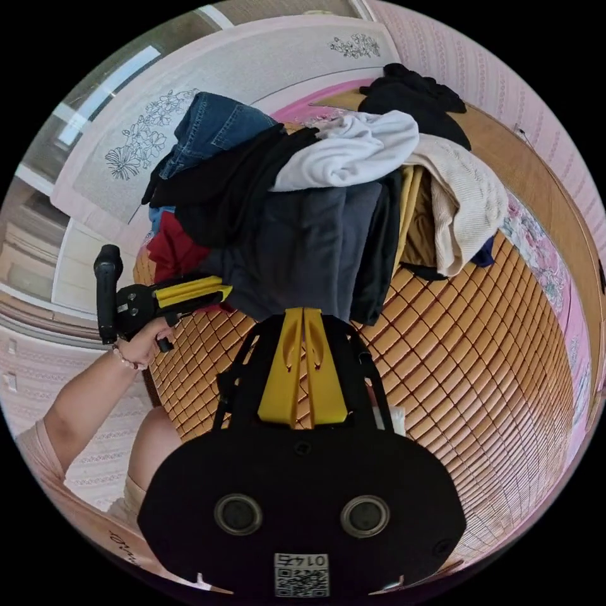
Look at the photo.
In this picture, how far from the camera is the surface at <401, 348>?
21.9 centimetres
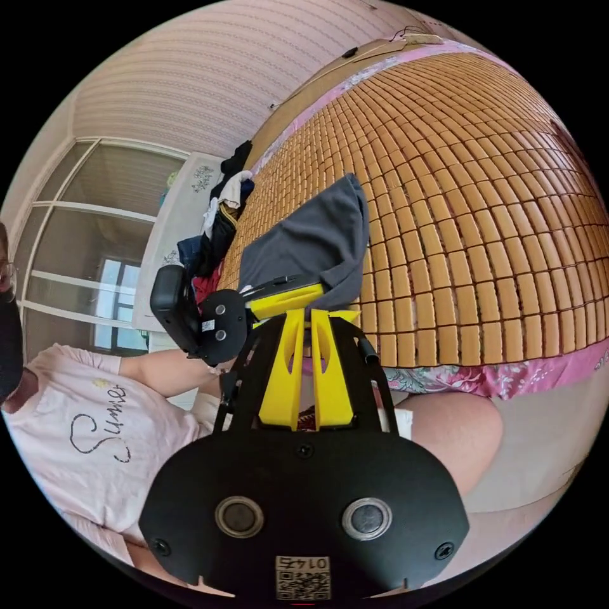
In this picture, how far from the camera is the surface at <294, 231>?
32.1 centimetres
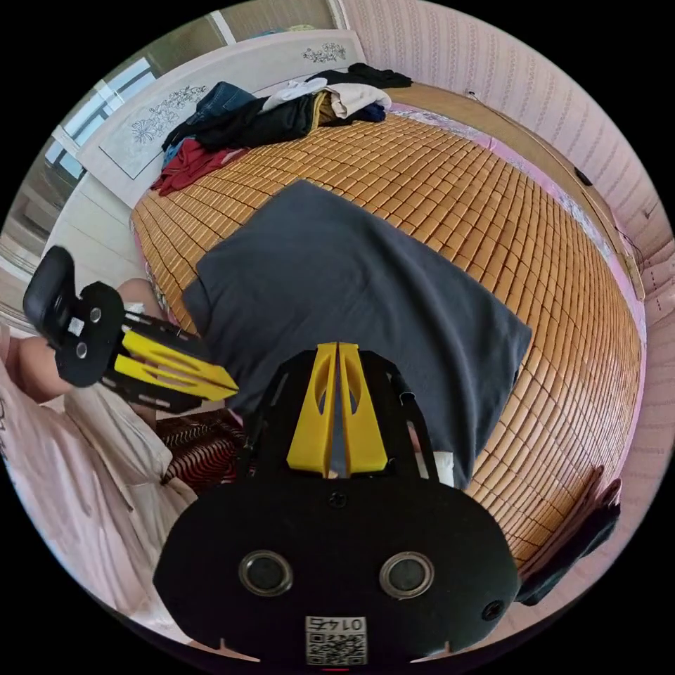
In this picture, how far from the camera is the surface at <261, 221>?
25.4 centimetres
